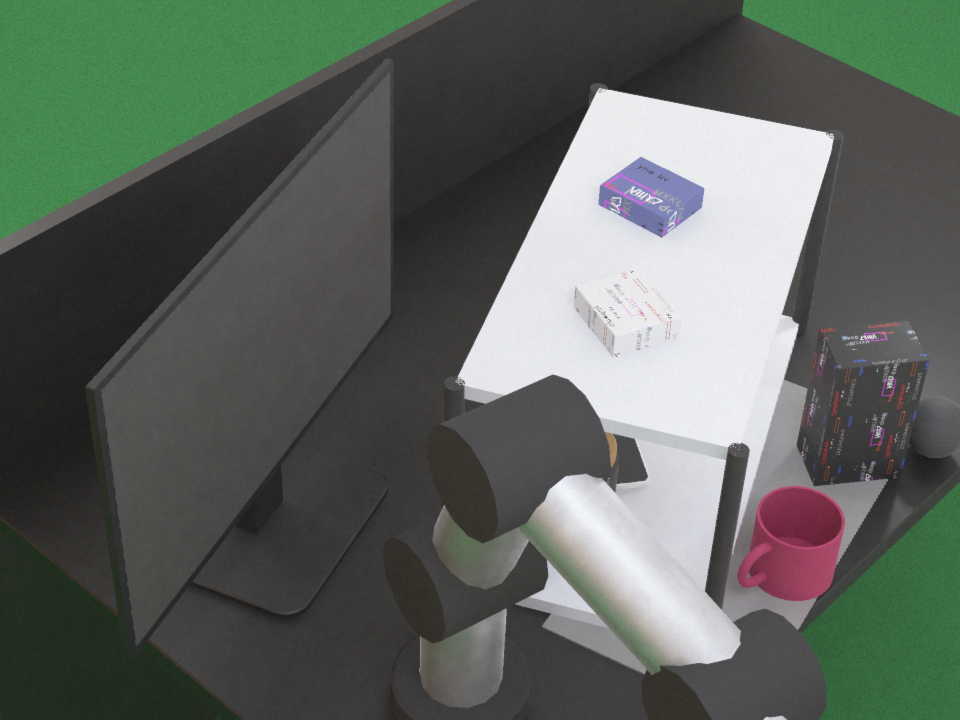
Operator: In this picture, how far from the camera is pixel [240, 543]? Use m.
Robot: 1.92
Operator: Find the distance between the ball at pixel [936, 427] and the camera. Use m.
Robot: 2.01
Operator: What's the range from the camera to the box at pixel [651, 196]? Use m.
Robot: 1.89
